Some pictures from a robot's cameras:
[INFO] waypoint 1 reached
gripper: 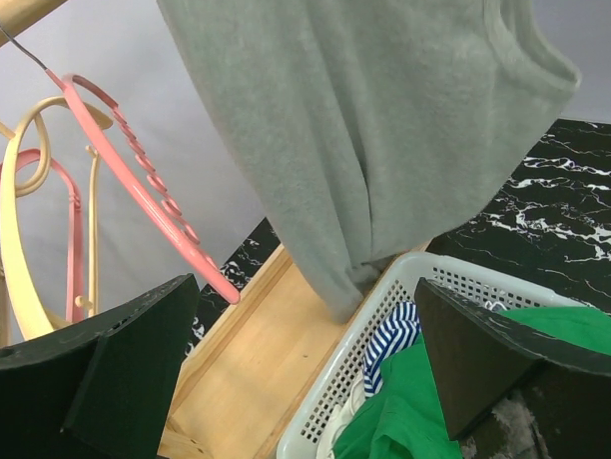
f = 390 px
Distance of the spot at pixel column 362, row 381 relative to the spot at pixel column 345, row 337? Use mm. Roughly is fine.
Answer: 61
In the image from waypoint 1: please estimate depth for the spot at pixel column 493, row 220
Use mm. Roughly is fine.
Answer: 666
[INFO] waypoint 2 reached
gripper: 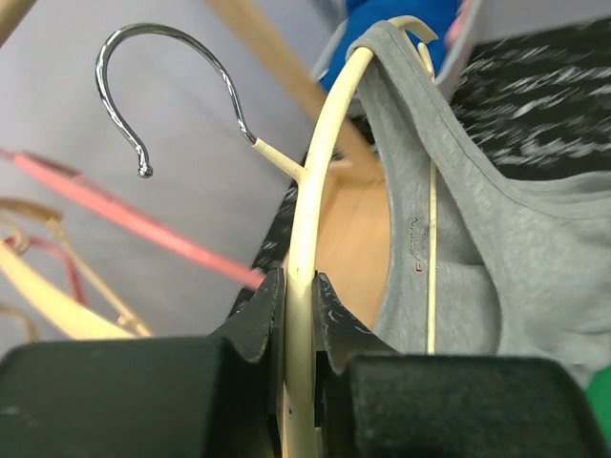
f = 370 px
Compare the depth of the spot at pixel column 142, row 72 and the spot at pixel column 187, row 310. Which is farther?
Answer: spot at pixel column 187, row 310
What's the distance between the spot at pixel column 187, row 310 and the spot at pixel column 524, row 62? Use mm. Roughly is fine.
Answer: 779
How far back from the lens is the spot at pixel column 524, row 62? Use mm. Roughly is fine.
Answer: 654
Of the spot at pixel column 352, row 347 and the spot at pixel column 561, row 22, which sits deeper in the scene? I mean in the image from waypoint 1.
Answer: spot at pixel column 561, row 22
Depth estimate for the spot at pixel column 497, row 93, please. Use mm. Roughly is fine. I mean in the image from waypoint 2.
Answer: 657
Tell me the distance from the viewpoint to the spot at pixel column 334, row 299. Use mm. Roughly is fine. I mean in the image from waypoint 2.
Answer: 110
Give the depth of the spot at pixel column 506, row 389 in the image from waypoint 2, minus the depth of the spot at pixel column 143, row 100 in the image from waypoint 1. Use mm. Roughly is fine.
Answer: -607
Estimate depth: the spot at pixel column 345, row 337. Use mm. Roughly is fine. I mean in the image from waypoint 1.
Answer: 527
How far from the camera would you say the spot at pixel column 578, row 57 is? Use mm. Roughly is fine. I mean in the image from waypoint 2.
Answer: 597
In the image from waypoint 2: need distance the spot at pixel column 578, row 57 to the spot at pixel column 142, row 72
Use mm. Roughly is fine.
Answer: 713
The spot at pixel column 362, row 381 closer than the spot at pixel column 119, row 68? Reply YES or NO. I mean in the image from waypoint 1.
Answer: YES
